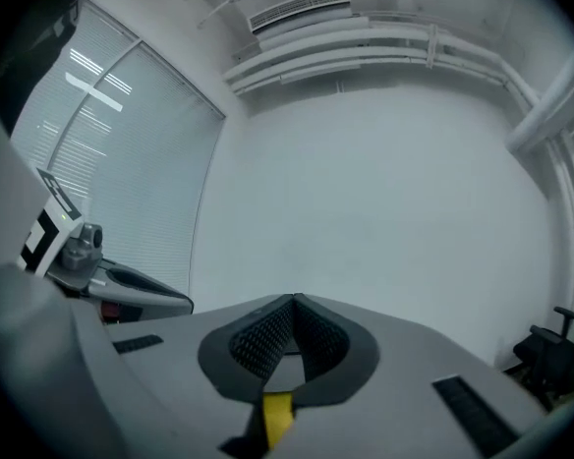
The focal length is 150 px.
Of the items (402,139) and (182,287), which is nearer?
(402,139)

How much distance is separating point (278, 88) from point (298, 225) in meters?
1.79

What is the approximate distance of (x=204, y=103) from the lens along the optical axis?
1049 millimetres

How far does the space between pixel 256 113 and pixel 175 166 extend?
1.15m

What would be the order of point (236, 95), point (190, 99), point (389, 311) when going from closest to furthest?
point (389, 311)
point (190, 99)
point (236, 95)

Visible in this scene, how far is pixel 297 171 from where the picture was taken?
1.13m

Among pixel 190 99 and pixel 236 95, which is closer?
pixel 190 99

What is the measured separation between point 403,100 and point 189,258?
2.34 m

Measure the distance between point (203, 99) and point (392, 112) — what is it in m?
1.70

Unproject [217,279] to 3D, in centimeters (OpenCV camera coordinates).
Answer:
(-63.0, 45.7, 126.9)

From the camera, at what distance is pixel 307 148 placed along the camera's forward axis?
112.6 centimetres

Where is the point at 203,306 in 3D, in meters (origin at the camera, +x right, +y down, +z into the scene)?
(-0.822, 0.757, 1.296)

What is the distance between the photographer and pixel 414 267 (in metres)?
0.72

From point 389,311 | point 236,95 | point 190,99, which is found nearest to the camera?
point 389,311

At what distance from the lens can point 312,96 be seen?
47.39 inches

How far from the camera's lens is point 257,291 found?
3.612 feet

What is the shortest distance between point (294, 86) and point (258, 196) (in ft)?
4.80

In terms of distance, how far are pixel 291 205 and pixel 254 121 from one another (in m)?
1.21

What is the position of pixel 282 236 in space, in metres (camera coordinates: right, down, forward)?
(-0.033, 0.051, 1.091)

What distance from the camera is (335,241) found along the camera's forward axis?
937mm

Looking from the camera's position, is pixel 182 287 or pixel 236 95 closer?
pixel 182 287

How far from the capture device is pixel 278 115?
1.33 meters

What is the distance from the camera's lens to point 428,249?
0.69m
